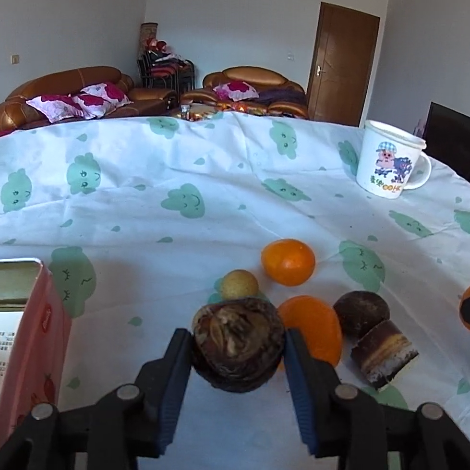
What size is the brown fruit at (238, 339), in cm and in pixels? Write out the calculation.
Actual size ≈ 3.8 cm
Opposite edges: (237, 392), (239, 299)
Apparent size = √((239 − 237)² + (392 − 299)²) = 93 px
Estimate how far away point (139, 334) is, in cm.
16.9
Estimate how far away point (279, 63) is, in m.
3.47
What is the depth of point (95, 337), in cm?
16.2
